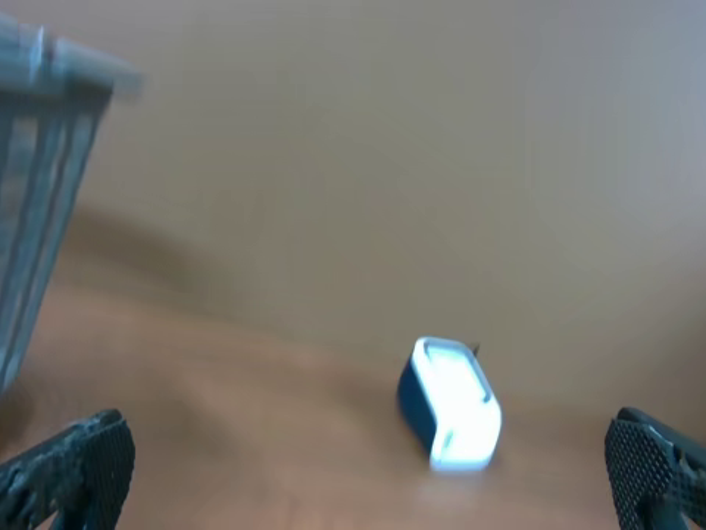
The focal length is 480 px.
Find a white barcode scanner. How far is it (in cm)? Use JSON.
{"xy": [450, 410], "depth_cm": 50.8}
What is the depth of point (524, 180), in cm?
63.1
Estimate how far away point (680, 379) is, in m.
0.794
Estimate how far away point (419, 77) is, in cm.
56.7
